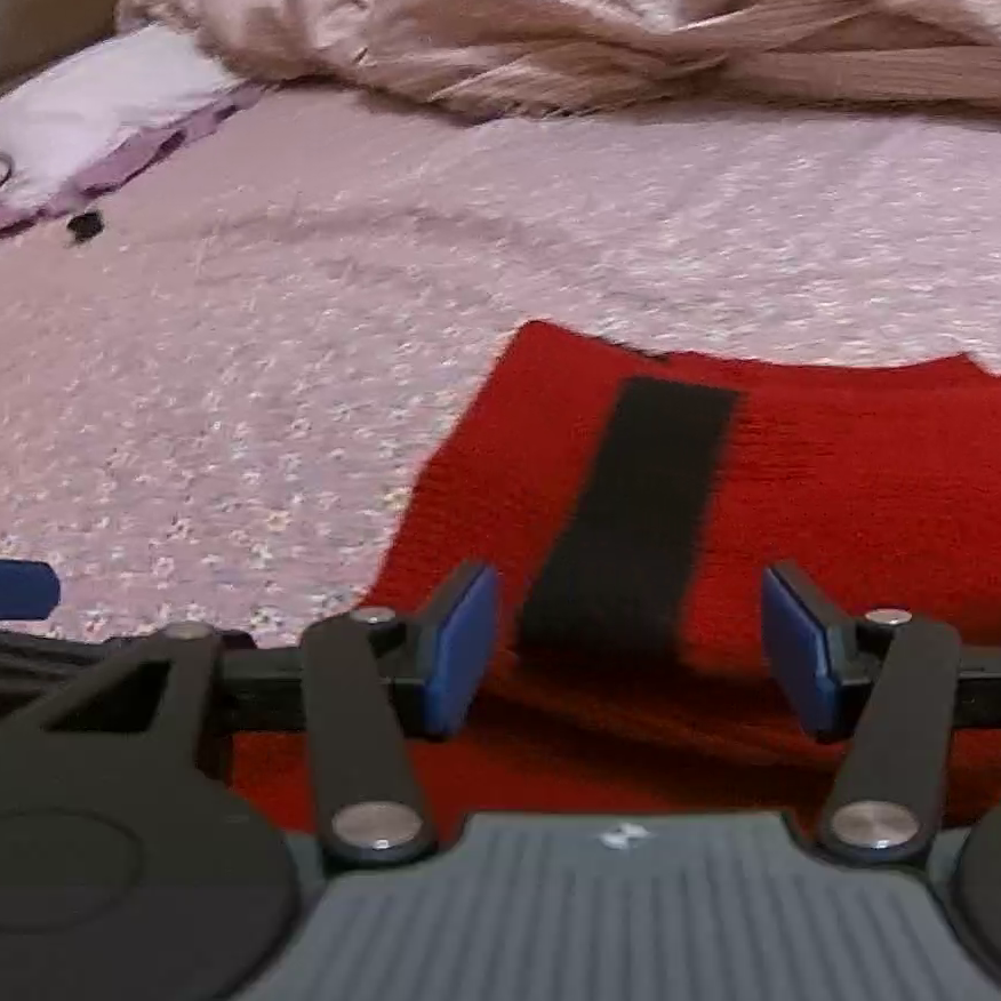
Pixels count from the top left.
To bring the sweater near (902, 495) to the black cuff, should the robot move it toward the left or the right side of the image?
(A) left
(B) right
A
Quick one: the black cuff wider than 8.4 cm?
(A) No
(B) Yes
A
